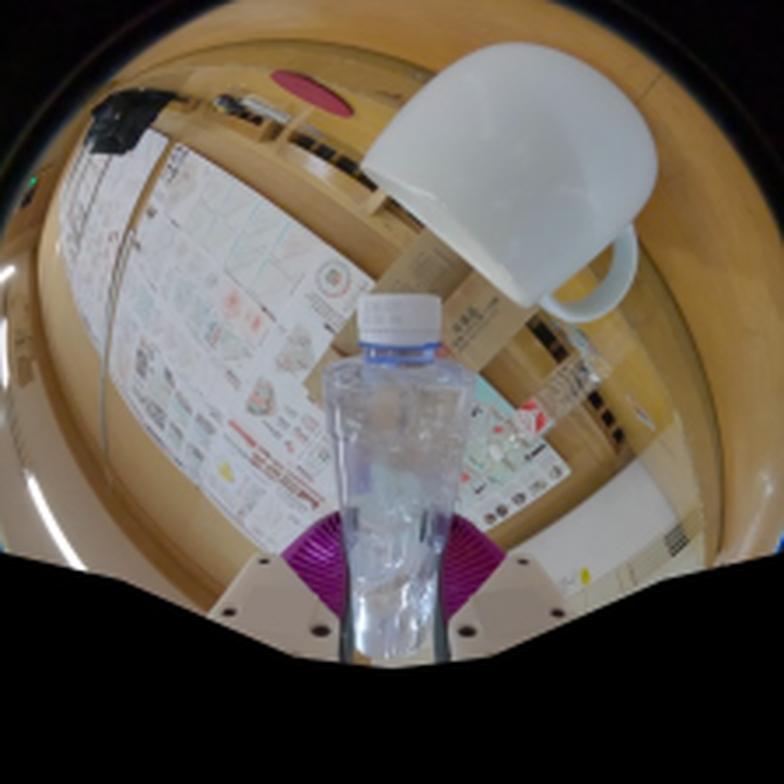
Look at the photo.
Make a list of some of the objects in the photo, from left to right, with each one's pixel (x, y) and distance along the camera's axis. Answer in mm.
- printed paper sheet: [225, 306], 750 mm
- brown cardboard box: [481, 320], 435 mm
- printed paper sheet: [502, 477], 771 mm

